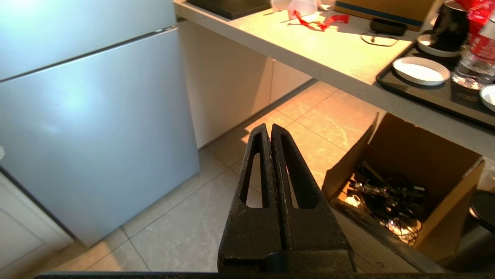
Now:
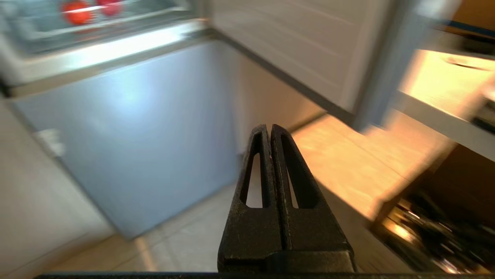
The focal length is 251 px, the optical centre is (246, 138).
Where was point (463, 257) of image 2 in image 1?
[401, 214]
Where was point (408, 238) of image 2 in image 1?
[355, 203]
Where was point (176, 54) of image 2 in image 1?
[122, 48]
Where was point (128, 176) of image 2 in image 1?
[82, 178]
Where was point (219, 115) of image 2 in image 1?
[173, 108]
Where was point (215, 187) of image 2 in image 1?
[177, 182]
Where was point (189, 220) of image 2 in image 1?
[153, 217]
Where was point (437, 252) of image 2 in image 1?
[382, 214]
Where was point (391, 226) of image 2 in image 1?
[341, 196]
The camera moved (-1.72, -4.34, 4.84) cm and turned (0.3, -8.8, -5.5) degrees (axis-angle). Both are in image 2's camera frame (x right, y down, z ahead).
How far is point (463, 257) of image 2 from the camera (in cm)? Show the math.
Match in image 1: (401, 214)
Lens distortion: too large to triangulate
Estimated depth ≈ 104.4 cm
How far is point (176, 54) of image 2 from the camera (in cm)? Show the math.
Match in image 1: (122, 48)
Lens distortion: small
Corrected for the turn = (122, 48) rotated by (-0.3, 8.8, 5.5) degrees = (175, 46)
Disparity in y = 46 - 54 = -8 px, too small to triangulate
Estimated depth ≈ 76.9 cm
